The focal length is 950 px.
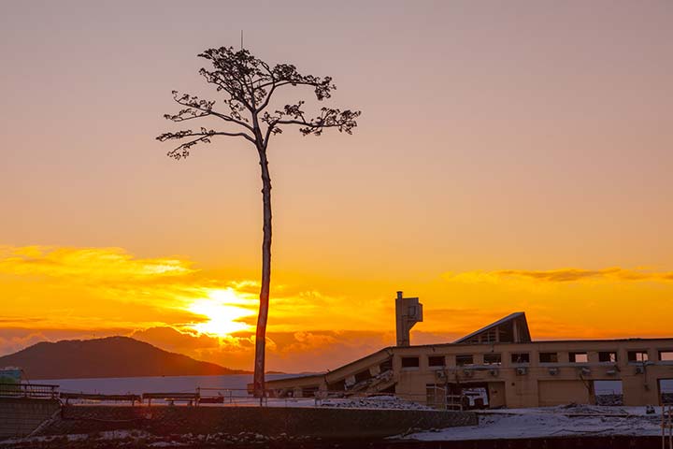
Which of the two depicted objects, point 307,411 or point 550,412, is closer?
point 307,411

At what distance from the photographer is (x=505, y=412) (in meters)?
67.1

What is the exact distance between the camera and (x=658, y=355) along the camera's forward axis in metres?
78.9

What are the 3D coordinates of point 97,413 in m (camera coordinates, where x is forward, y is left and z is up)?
(43.28, 10.93, -8.66)

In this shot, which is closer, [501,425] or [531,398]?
[501,425]

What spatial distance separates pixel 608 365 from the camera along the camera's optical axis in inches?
3115

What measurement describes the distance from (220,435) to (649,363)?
150ft

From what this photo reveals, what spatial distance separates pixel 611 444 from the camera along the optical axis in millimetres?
52000

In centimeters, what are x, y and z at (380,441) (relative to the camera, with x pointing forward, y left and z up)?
(5153, -242, -1184)

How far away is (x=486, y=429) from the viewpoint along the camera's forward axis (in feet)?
188

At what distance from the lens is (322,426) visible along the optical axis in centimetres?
4891

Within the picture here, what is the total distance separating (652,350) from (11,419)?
181ft

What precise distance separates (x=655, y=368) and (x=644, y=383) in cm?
163

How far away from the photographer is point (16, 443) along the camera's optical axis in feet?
135

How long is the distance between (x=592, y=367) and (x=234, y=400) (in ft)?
121

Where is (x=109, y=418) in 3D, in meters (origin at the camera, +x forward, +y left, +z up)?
(43.41, 10.40, -8.90)

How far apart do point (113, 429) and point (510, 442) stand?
21.8 meters

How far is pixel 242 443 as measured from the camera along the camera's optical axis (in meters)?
46.2

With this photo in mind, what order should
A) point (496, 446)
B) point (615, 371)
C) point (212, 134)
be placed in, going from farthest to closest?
point (615, 371) > point (212, 134) > point (496, 446)

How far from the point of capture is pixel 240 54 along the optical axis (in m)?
59.8

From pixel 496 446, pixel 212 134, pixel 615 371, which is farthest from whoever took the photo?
pixel 615 371

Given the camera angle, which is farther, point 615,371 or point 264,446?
point 615,371

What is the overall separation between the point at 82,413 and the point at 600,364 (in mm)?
49578
